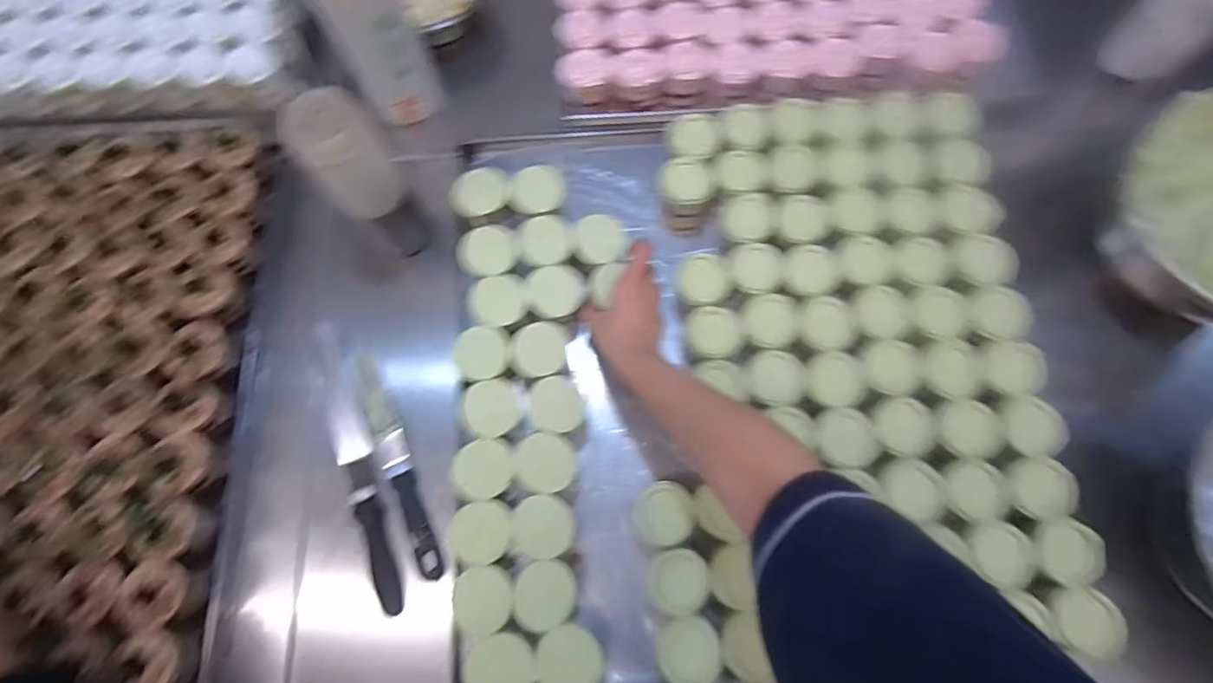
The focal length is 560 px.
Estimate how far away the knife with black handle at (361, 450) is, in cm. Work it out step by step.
Edges: (321, 321), (394, 616)
True size ≈ 32.3 cm
Size in pixels = sqrt((394 - 321)^2 + (616 - 321)^2) = 304 px
Distance = focal length * true size / size in pixels = 560 * 32.3 / 304 = 59.5 cm
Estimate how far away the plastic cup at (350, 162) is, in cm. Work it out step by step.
Edges: (301, 92), (386, 215)
True size ≈ 14.7 cm
Size in pixels = sqrt((386 - 301)^2 + (215 - 92)^2) = 150 px
Distance = focal length * true size / size in pixels = 560 * 14.7 / 150 = 54.9 cm
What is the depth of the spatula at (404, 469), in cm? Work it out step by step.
Edges: (363, 357), (432, 580)
True size ≈ 25.2 cm
Size in pixels = sqrt((432 - 363)^2 + (580 - 357)^2) = 233 px
Distance = focal length * true size / size in pixels = 560 * 25.2 / 233 = 60.6 cm
